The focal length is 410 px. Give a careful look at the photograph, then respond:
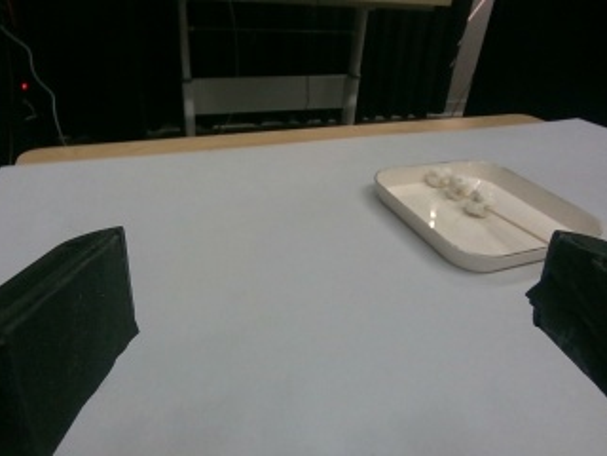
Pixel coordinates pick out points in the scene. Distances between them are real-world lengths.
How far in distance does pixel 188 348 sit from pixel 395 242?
179 millimetres

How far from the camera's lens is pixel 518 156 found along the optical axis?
504mm

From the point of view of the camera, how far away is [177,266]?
0.280 metres

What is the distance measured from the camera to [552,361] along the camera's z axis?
233 mm

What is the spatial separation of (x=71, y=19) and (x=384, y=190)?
1.613 metres

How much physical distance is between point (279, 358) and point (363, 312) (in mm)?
63

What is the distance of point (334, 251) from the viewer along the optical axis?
1.018ft

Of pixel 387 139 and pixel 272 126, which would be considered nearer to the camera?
pixel 387 139

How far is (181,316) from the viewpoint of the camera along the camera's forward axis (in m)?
0.242

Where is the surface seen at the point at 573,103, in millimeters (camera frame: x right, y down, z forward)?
(673, -310, 1035)

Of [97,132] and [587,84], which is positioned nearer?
[587,84]

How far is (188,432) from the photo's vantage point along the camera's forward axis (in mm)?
182

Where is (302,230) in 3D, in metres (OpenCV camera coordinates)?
(-0.001, 0.002, 0.331)

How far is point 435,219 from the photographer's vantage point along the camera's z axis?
0.358m

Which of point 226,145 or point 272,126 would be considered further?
point 272,126

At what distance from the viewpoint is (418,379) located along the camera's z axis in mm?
217

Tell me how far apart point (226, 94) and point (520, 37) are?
1.106 metres

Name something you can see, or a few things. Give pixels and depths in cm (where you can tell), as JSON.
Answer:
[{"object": "lumps", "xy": [459, 190], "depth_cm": 40.3}, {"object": "tray", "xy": [541, 242]}]
